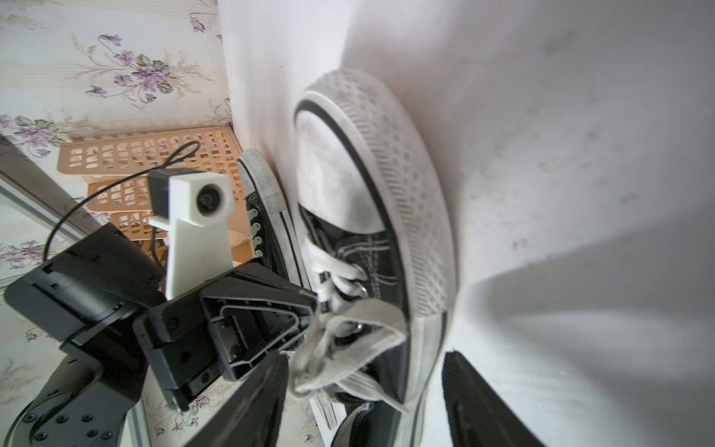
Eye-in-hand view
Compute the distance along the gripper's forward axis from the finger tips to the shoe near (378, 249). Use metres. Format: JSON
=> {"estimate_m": 0.022}
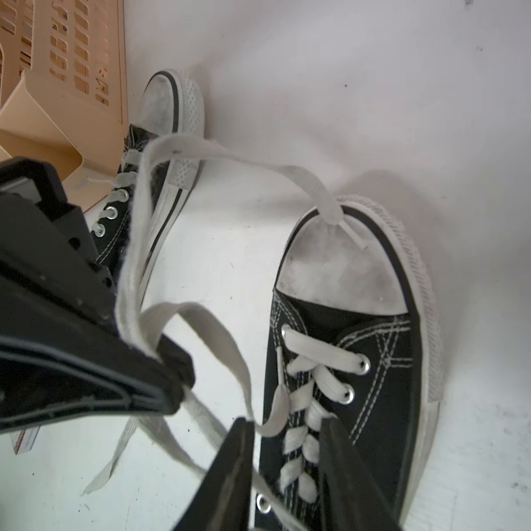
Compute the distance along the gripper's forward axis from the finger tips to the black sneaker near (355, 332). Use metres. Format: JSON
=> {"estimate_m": 0.047}
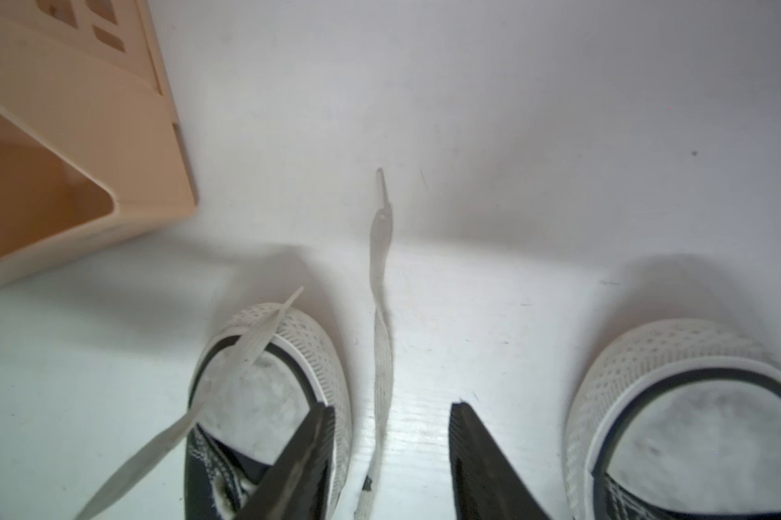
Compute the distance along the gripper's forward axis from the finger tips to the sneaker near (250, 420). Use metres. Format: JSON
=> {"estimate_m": 0.026}
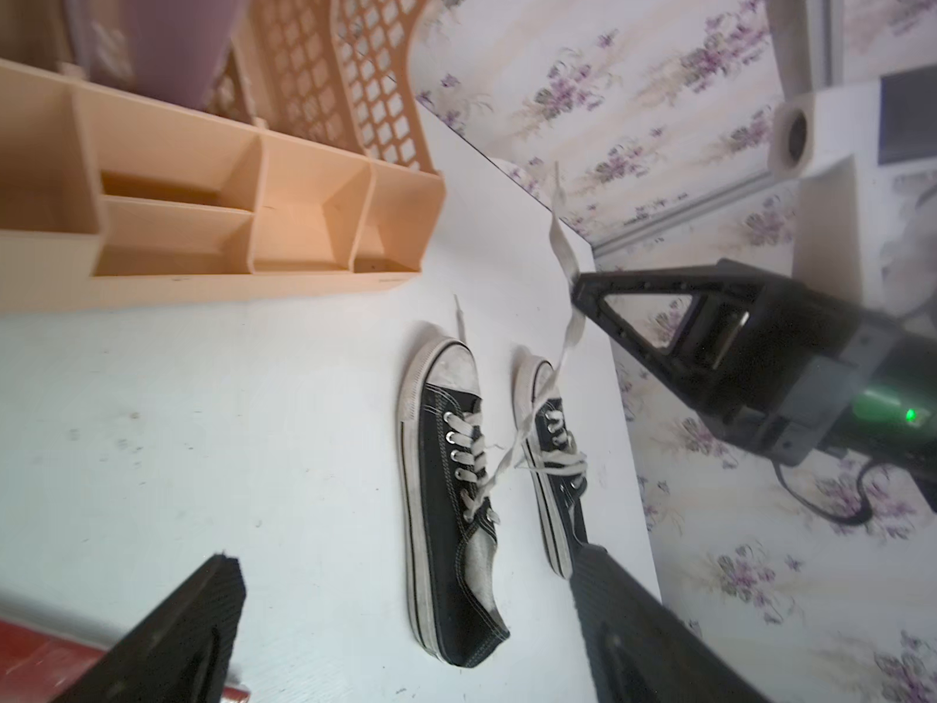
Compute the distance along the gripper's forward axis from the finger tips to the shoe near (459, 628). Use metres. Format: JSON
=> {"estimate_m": 0.121}
